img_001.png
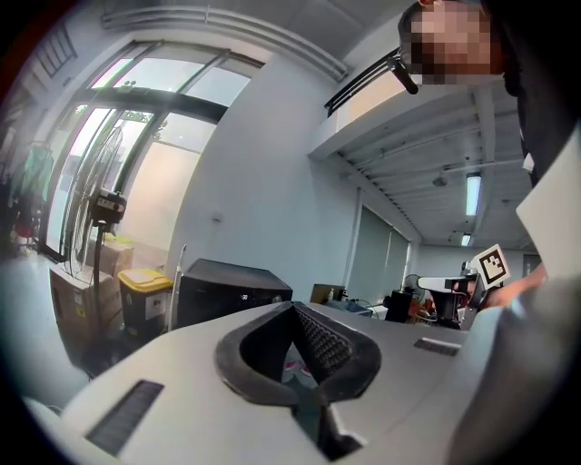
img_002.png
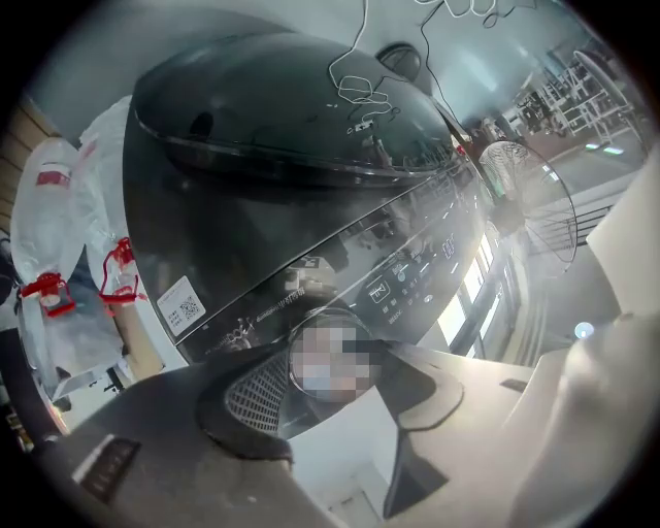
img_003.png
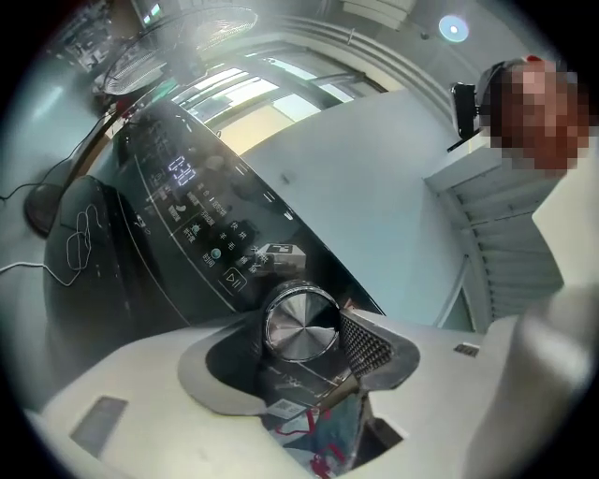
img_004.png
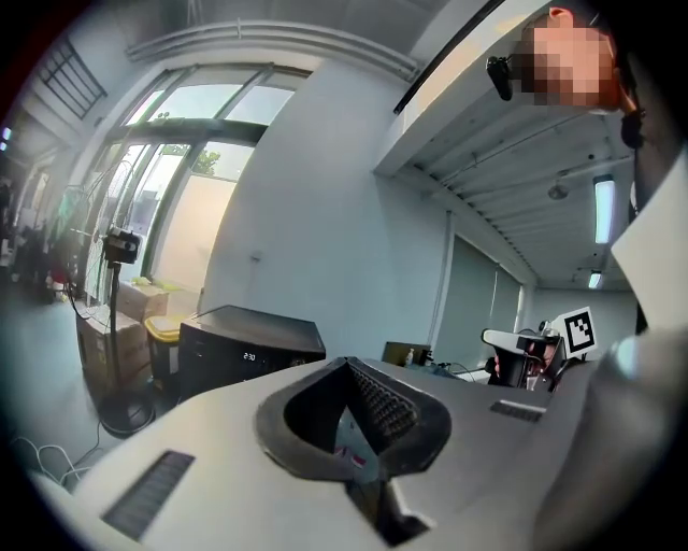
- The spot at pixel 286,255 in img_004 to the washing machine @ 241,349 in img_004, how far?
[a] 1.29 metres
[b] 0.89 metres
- b
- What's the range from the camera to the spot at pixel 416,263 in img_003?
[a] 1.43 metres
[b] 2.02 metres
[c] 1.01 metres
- c
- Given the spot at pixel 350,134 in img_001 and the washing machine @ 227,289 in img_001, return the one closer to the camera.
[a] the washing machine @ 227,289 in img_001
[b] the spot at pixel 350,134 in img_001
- a
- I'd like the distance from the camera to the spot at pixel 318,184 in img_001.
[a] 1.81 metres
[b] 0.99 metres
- a
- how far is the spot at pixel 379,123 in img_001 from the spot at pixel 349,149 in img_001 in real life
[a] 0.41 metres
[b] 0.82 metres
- b
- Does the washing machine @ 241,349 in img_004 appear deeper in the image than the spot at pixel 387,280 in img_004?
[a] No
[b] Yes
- a
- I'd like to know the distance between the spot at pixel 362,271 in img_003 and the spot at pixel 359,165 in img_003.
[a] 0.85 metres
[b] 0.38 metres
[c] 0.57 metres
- a
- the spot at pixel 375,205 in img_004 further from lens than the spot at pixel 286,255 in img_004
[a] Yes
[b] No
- a
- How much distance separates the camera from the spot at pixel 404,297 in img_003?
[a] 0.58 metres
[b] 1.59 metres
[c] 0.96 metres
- c
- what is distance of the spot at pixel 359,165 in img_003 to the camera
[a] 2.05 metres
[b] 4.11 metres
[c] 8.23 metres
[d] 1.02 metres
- d
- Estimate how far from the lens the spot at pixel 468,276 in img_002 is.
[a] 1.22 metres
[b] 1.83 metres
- b
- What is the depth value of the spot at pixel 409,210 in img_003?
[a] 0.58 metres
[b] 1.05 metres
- b
